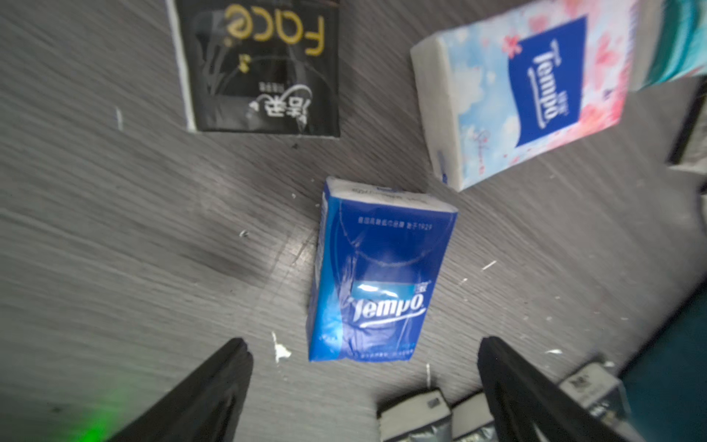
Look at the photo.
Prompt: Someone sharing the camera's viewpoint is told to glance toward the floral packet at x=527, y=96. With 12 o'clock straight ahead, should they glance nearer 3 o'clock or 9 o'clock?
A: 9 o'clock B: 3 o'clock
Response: B

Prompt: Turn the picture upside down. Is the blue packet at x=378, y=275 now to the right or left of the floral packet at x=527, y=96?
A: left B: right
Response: B

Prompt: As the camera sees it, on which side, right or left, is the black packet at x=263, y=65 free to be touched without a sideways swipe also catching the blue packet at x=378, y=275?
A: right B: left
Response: B

